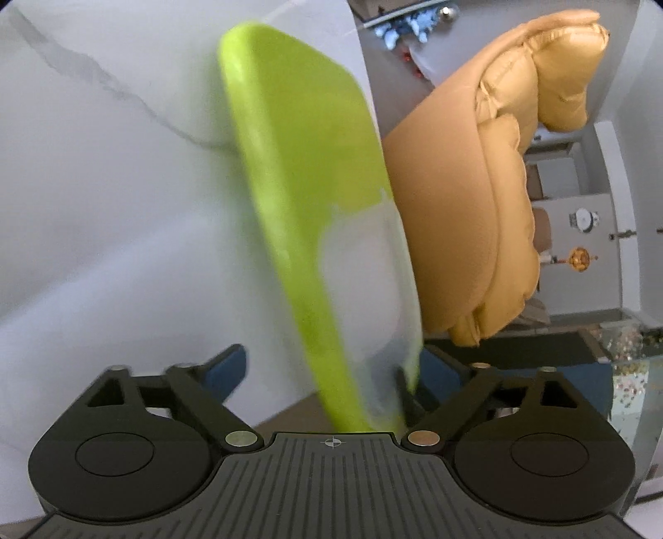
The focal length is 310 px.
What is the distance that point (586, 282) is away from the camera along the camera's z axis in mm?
3544

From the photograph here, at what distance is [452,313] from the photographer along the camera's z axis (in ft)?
2.256

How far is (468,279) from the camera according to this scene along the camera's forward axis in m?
0.640

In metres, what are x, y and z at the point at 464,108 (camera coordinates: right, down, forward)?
(0.338, -0.424, 0.653)

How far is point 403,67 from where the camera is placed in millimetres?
2146

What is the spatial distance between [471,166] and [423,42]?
2167mm

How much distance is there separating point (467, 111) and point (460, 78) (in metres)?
0.126

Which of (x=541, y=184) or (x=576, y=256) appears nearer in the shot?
(x=576, y=256)

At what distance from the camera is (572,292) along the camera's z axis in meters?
3.694

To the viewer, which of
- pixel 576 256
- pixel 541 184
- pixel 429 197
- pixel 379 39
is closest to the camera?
pixel 429 197

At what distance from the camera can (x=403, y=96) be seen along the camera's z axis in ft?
6.624

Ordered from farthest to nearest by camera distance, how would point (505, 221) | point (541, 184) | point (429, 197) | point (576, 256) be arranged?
point (541, 184), point (576, 256), point (429, 197), point (505, 221)

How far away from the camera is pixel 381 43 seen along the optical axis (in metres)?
1.854

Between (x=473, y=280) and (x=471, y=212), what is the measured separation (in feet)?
0.490

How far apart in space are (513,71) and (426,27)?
1.690 metres

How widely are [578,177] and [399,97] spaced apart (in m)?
4.352

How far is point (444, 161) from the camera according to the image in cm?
69.1

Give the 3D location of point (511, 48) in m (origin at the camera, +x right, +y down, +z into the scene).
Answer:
(0.516, -0.651, 0.595)

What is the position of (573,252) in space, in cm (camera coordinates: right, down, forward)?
(370.2, -34.4, 366.2)

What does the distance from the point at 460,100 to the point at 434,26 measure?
1.807m

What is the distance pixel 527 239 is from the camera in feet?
1.851

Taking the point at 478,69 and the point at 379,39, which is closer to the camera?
the point at 478,69
